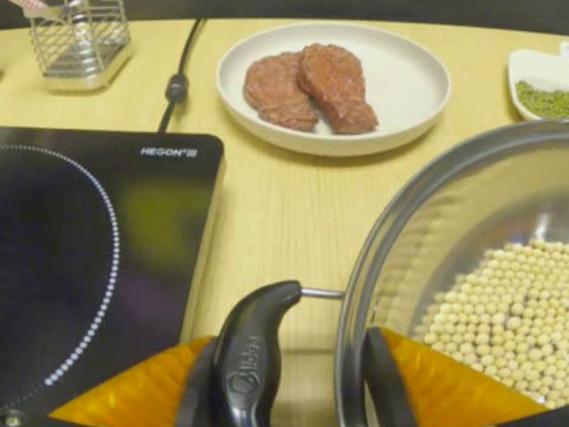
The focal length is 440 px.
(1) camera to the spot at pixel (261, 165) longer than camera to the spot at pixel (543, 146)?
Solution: Yes
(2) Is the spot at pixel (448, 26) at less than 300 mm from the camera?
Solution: No
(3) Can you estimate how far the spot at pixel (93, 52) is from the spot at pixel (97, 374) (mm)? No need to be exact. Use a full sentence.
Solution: Measured point to point, the spot at pixel (97, 374) and the spot at pixel (93, 52) are 384 mm apart.
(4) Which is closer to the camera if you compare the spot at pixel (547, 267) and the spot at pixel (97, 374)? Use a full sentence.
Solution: Looking at the spot at pixel (547, 267) and the spot at pixel (97, 374), what sits nearer the lens is the spot at pixel (97, 374).
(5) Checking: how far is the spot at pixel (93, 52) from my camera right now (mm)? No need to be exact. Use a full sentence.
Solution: The camera sees the spot at pixel (93, 52) at a depth of 405 mm.
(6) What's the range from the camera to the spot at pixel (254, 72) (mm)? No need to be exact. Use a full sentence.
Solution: In camera coordinates, the spot at pixel (254, 72) has a depth of 404 mm.
